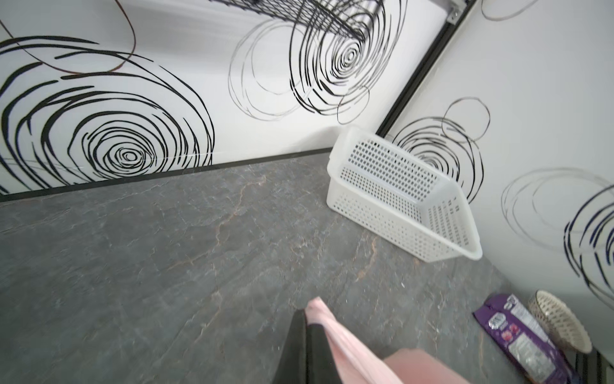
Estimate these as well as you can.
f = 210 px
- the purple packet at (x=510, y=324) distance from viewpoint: 441 millimetres
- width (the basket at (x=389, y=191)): 350 millimetres
